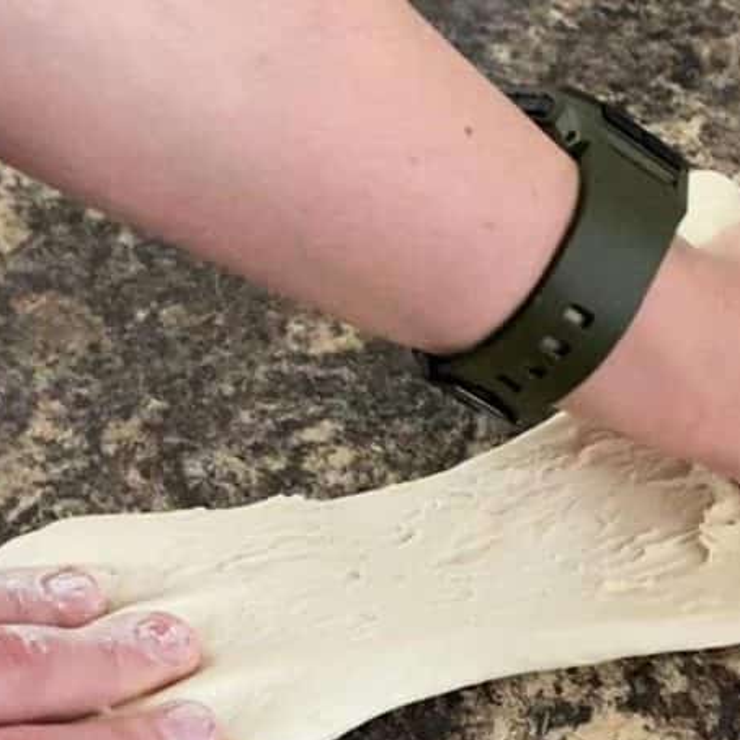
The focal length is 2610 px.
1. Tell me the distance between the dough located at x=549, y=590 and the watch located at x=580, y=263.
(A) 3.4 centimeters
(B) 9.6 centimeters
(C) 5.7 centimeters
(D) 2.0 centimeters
B
